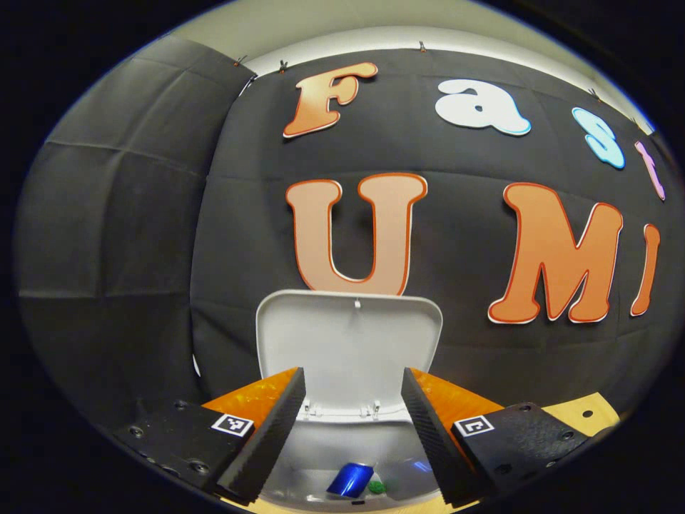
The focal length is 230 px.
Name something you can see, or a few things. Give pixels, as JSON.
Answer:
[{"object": "blue pop can", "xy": [351, 479]}]

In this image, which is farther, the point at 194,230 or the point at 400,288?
the point at 194,230

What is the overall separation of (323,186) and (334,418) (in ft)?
1.750

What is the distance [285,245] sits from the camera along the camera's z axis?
1.930ft

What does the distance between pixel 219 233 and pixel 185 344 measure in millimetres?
446

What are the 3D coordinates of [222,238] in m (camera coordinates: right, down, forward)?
(-0.357, -0.062, 0.610)

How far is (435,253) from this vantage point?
436mm

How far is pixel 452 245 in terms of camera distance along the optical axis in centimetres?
42.1

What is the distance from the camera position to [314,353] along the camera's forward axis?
0.236 metres

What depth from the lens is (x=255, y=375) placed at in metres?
0.628

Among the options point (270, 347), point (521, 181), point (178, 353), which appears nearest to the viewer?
point (270, 347)

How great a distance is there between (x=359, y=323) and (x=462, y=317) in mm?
306

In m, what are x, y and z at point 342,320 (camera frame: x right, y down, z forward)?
(0.000, 0.077, 0.233)

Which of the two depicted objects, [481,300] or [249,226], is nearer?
[481,300]

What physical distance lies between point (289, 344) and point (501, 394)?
577 mm

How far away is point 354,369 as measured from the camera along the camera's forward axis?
0.246 m

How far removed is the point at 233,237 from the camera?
0.605 metres

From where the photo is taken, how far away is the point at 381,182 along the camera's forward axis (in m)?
0.440
